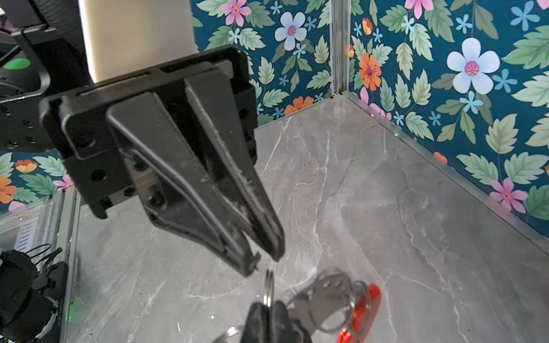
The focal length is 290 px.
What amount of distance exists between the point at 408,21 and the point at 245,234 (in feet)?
1.970

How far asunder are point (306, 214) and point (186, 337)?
0.268 metres

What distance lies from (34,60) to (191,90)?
0.124 metres

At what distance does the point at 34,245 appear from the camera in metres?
0.599

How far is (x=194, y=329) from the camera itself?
1.474ft

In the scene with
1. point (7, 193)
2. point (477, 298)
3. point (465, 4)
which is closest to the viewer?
point (477, 298)

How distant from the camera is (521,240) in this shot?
18.33 inches

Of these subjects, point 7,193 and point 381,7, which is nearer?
point 381,7

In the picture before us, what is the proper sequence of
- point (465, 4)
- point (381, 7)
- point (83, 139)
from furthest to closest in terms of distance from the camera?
point (381, 7)
point (465, 4)
point (83, 139)

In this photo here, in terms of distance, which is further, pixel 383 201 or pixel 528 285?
pixel 383 201

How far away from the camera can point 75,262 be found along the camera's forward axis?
559mm

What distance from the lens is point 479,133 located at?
519 mm

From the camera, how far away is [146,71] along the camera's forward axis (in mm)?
135

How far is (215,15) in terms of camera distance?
2.040 ft

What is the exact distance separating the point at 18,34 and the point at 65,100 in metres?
0.089

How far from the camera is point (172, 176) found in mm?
110

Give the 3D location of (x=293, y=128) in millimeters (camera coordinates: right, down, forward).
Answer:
(49, -104, 735)

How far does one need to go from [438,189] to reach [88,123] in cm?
57.6

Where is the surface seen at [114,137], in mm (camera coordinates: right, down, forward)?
(-69, -14, 124)

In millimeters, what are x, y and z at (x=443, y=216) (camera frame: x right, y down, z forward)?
(285, 70, 512)

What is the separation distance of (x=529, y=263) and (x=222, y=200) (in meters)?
0.523

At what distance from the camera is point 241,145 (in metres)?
0.123

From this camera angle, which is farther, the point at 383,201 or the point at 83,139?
the point at 383,201
